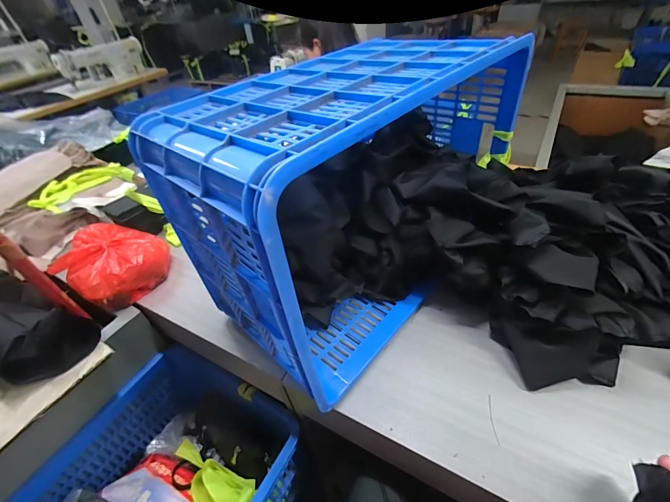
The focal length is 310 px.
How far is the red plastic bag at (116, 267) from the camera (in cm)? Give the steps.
Edge pixels: (76, 231), (156, 287)
Real size ~ 23.5 cm
Size in pixels = sqrt((156 - 76)**2 + (287 - 231)**2) = 98 px
Distance from the camera = focal length * real size / size in pixels = 310 * 23.5 / 98 = 74.3 cm
